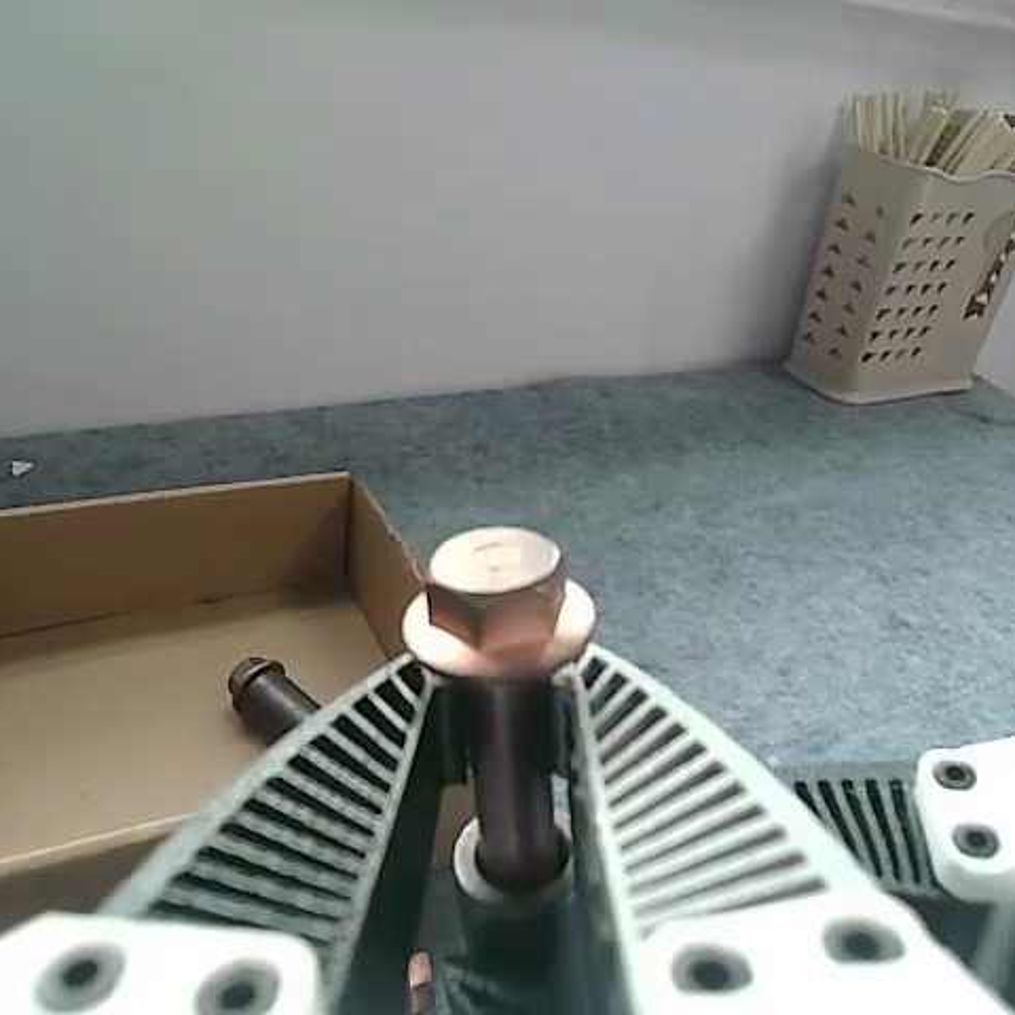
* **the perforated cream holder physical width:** 153 mm.
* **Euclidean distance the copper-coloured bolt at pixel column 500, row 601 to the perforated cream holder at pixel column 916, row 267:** 678 mm.
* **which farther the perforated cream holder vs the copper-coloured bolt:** The perforated cream holder.
